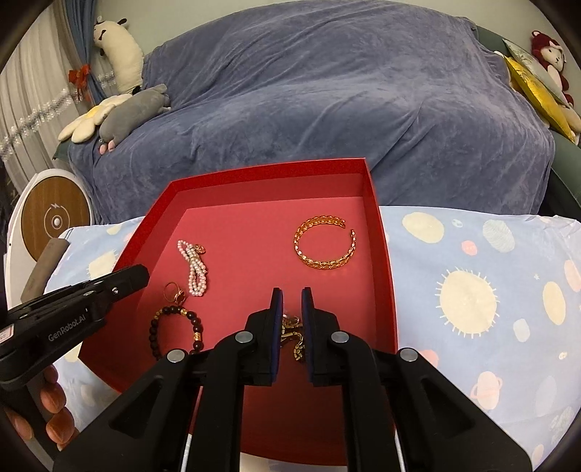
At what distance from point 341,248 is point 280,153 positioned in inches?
19.03

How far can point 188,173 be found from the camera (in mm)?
700

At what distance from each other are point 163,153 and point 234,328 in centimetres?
74.2

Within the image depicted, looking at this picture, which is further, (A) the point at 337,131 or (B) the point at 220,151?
(B) the point at 220,151

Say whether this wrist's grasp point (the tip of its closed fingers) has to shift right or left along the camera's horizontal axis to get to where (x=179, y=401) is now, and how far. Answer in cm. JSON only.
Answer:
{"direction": "left", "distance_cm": 3.5}

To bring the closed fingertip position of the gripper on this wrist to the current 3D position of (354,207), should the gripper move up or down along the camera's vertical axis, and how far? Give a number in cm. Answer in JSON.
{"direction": "up", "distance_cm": 6.6}

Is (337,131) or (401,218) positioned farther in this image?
(337,131)

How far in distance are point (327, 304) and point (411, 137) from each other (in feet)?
1.856

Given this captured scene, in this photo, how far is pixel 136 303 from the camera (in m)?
0.192

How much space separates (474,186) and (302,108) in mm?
579

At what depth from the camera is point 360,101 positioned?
0.520m

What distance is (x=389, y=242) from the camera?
0.198 metres

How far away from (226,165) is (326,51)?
65.2 cm

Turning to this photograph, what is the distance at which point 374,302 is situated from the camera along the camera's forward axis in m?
0.158

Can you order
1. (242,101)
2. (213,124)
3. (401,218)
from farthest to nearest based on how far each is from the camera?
(242,101) → (213,124) → (401,218)

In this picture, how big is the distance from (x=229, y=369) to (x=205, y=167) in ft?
2.362

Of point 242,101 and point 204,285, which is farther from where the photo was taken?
point 242,101

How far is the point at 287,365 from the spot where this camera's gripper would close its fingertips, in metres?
0.057

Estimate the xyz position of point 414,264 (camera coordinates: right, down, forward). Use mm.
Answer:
(110, 25, 178)

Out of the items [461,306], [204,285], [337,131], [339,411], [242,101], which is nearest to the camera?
[339,411]

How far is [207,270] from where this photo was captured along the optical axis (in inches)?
8.32

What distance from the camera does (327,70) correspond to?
70.9 centimetres

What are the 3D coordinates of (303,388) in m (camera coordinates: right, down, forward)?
(0.008, 0.104, 0.126)

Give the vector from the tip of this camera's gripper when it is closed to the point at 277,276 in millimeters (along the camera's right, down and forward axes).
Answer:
(-13, -1, 64)

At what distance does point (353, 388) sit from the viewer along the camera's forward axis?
0.053 meters

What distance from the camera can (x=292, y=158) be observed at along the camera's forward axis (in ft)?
1.992

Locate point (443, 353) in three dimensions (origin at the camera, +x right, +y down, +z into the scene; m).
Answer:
(0.113, 0.087, 0.119)
